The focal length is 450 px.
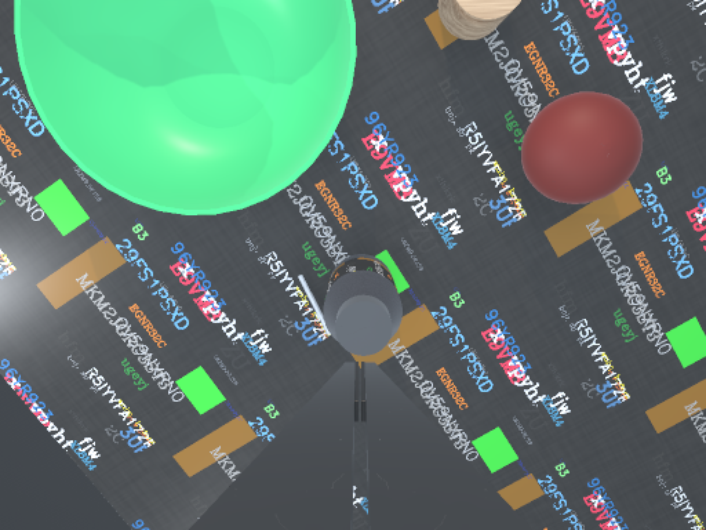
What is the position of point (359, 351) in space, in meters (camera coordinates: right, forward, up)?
(0.003, 0.240, -0.046)

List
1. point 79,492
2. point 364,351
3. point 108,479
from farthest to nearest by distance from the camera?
point 79,492
point 108,479
point 364,351

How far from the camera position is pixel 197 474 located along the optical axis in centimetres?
36.2

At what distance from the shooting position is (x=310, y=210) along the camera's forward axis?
321 mm

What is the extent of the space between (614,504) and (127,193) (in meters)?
0.426

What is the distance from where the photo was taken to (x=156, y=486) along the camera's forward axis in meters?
0.365

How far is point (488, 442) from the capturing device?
0.355 meters

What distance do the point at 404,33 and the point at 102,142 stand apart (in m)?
0.203

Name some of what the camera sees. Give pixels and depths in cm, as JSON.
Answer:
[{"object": "bowl", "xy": [189, 93], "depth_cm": 30.2}, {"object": "bottle", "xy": [361, 305], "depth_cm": 23.5}, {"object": "ball", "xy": [581, 148], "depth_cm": 25.0}]

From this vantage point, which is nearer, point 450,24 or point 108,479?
point 450,24

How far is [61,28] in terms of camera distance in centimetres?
26.2

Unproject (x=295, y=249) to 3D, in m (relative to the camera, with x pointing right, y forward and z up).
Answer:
(-0.041, 0.326, 0.011)

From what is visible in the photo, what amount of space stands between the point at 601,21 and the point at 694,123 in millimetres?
94

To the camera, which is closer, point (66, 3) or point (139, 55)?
point (66, 3)

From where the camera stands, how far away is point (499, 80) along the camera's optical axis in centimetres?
30.3

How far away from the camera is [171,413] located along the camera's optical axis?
1.155ft

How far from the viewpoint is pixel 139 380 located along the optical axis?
347mm

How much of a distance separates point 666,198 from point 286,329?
0.287 metres
